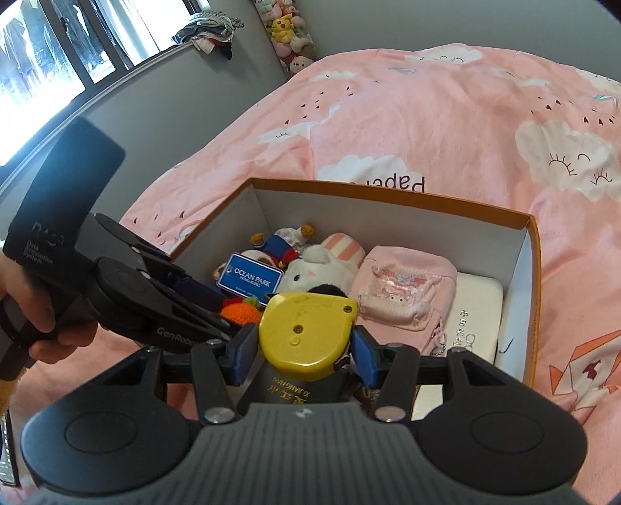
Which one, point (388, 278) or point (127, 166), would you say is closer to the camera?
point (388, 278)

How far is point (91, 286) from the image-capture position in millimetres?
107

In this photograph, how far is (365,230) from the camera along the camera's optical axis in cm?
28.9

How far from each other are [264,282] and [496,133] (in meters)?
0.344

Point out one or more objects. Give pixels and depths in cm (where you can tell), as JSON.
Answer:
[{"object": "dark booklet", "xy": [288, 390]}, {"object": "yellow tape measure", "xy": [307, 334], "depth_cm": 13.5}]

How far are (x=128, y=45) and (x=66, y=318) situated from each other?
1.825 m

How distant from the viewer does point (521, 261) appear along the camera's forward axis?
201 mm

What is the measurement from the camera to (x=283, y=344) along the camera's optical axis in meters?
0.132

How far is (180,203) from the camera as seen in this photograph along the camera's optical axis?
19.91 inches

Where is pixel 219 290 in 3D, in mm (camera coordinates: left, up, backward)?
(94, -32, -307)

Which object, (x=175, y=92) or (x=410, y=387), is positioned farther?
(x=175, y=92)

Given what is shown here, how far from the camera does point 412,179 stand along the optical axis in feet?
1.030

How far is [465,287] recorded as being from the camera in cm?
24.4

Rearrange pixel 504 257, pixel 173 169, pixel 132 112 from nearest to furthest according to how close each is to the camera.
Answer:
1. pixel 504 257
2. pixel 173 169
3. pixel 132 112

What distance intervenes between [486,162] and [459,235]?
130 millimetres

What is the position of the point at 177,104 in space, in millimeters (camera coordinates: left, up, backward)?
(695, 855, -1306)

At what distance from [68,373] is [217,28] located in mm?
1732

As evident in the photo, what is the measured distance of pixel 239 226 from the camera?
12.85 inches
